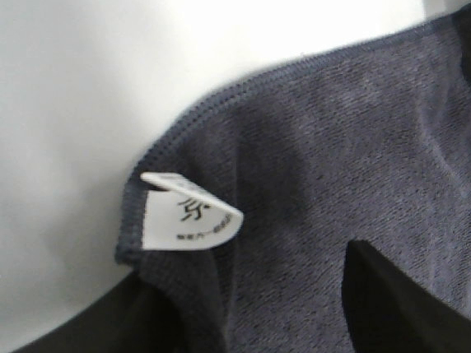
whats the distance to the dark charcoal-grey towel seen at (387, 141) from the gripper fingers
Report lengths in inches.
Straight-line range from the fingertips to the dark charcoal-grey towel: 2.9 in.
